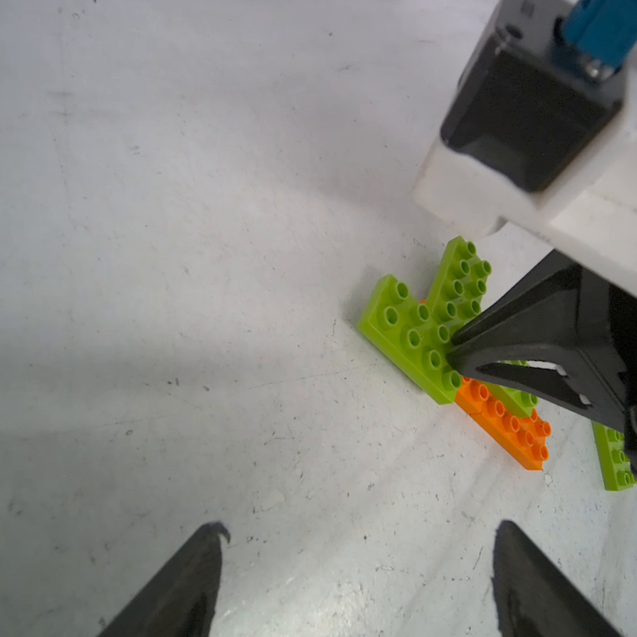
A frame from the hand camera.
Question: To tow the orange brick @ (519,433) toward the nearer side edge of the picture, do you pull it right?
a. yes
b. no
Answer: a

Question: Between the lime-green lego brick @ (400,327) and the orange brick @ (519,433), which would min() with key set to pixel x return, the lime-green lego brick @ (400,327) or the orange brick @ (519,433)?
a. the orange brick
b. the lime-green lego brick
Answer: b

